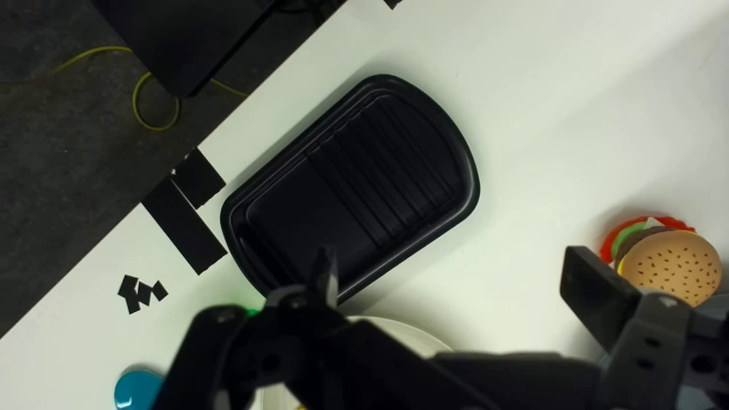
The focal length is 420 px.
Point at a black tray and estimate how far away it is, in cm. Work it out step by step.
Location: (352, 183)
Edges: (250, 282), (450, 119)
Apparent size = √((450 - 250)² + (282 - 119)²) = 258 px
Physical size ≈ 25.4 cm
Distance from the camera = focal length × physical size / apparent size = 420 × 25.4 / 258 = 41.3 cm
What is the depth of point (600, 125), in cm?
36.1
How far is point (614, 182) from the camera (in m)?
0.369
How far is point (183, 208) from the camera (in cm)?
46.2
